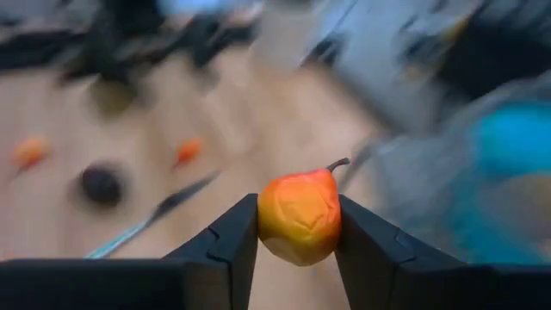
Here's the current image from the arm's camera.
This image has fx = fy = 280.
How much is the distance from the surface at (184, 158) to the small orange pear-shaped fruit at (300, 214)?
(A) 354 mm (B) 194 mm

(A) 354 mm

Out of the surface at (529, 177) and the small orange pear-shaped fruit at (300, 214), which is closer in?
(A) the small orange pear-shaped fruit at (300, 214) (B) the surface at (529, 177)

(A) the small orange pear-shaped fruit at (300, 214)

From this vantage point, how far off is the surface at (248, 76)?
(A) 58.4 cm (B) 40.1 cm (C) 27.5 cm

(A) 58.4 cm

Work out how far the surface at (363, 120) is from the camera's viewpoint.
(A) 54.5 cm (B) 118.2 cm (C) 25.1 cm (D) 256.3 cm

(A) 54.5 cm

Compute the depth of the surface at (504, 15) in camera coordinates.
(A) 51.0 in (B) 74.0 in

(B) 74.0 in

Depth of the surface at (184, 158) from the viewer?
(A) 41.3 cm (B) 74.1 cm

(A) 41.3 cm

